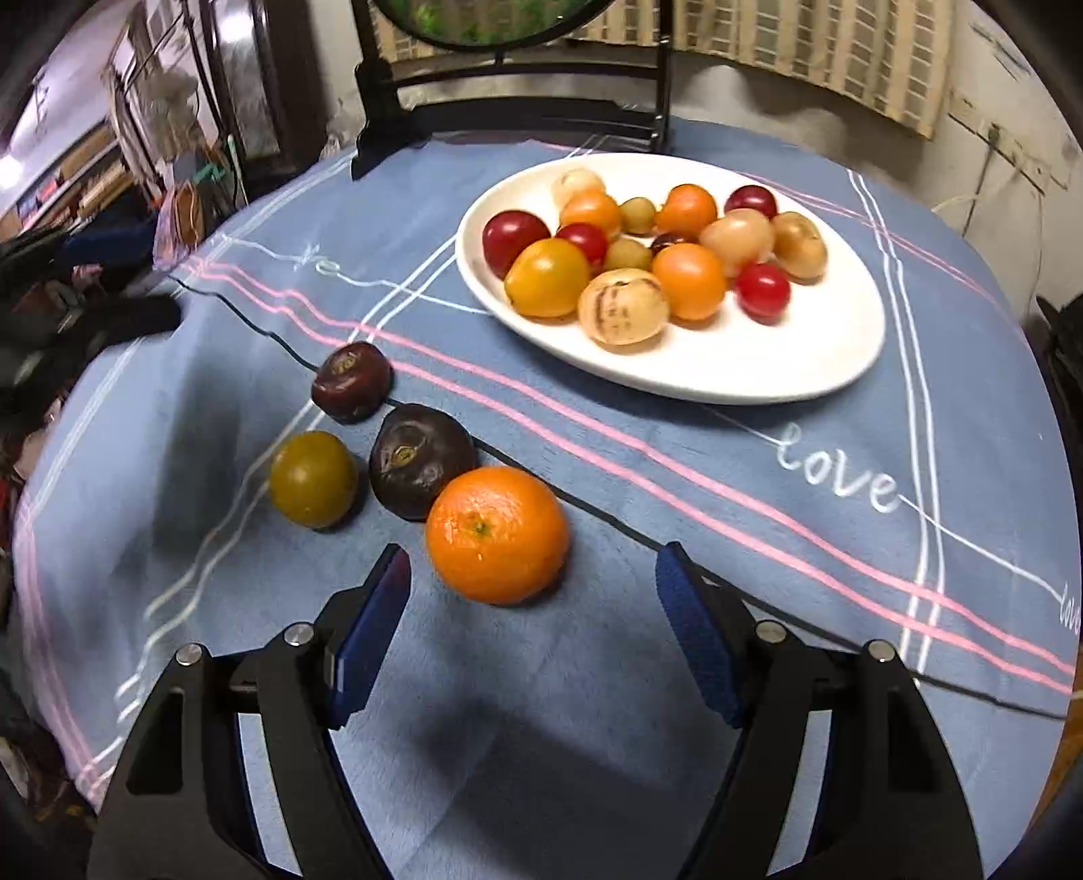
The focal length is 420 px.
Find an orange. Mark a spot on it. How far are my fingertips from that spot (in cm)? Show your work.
Where the fingertips would meet: pixel (539, 556), depth ≈ 12.9 cm
Orange: pixel (498, 539), depth ≈ 11.9 cm
Ahead = object depth - fingertip depth = 11.9 - 12.9 = -1.0 cm
Right of the fingertips ≈ -1.2 cm
Down from the fingertips ≈ -0.8 cm
Total distance = sqrt(ahead^2 + right^2 + down^2) = sqrt((-1.0)^2 + (-1.2)^2 + (-0.8)^2) = 1.8 cm
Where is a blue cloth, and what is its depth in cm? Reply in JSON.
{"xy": [550, 738], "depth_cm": 11.3}
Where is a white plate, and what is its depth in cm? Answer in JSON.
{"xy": [829, 337], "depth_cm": 17.9}
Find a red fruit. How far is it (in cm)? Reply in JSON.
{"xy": [509, 233], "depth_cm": 19.5}
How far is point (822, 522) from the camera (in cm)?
13.9
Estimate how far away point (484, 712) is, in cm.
11.9
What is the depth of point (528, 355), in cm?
20.0
